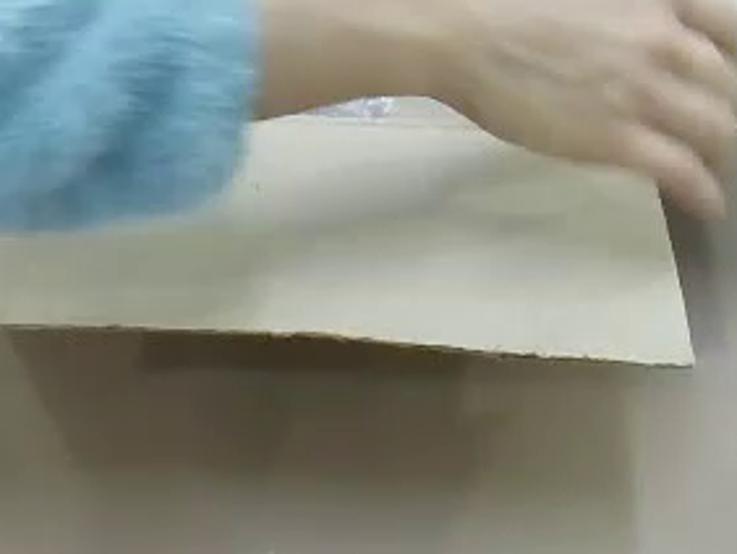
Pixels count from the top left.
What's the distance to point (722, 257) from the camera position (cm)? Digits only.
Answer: 49.9
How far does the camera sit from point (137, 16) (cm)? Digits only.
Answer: 25.6
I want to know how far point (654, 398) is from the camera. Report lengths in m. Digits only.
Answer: 0.442
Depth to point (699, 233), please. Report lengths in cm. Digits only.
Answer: 51.0
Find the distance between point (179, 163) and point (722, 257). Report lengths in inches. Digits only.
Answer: 13.3
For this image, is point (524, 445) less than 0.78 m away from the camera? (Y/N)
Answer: Y
